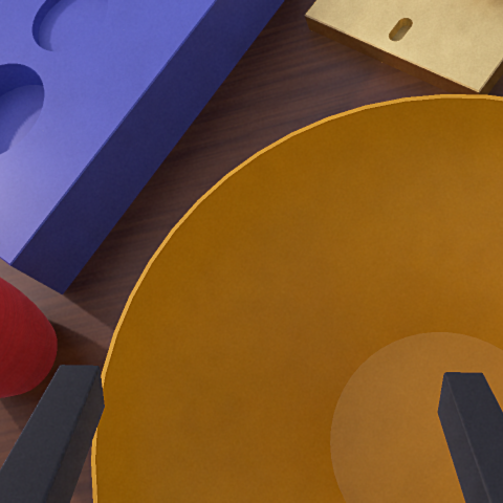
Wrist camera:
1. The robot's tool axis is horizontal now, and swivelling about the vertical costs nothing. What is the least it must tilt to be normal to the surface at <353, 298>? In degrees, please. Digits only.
44
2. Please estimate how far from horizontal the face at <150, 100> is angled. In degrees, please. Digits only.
90
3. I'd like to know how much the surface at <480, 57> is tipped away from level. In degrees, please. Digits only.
0
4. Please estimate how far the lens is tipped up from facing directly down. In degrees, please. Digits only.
29
